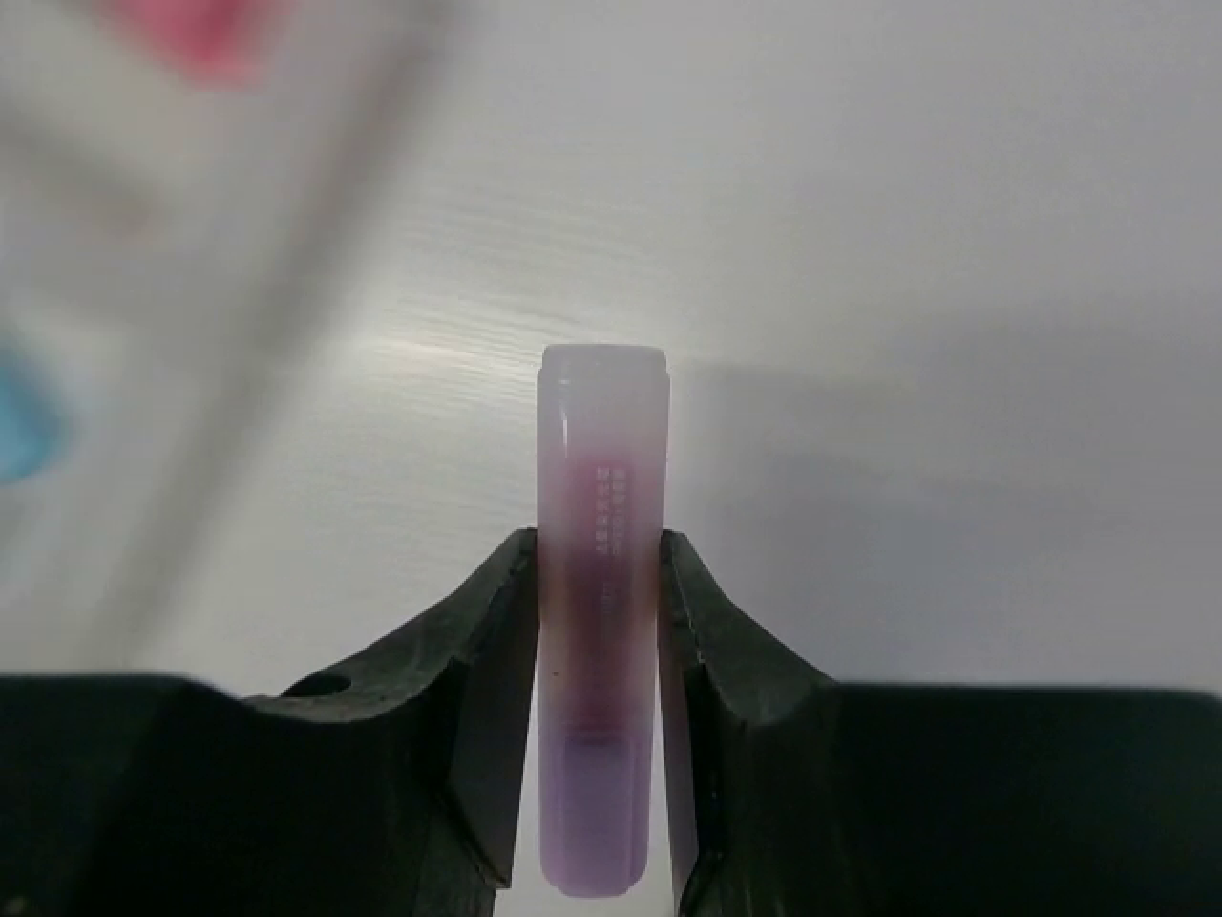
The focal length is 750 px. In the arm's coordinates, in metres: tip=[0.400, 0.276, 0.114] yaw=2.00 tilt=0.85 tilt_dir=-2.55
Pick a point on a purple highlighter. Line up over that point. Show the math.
Purple highlighter: at (602, 575)
Going straight down, the gripper lands at: (598, 549)
Gap right in the picture ≈ 0.003 m
Gap up in the picture ≈ -0.003 m
Picture right, in the arm's axes = (cos(yaw), sin(yaw)) = (cos(2.00), sin(2.00)) = (-0.416, 0.909)
Picture up, in the arm's axes = (-sin(yaw), cos(yaw)) = (-0.909, -0.416)
Move = gap right × picture right + gap up × picture up = 0.003 × (-0.416, 0.909) + (-0.003) × (-0.909, -0.416) = (0.001, 0.004) m
New position = tip + move = (0.400, 0.276) + (0.001, 0.004) = (0.401, 0.280) m
Distance to move = √(0.001² + 0.004²) = 0.004 m
Lined up already (within 0.02 m)? 0.004 < 0.02, so yes
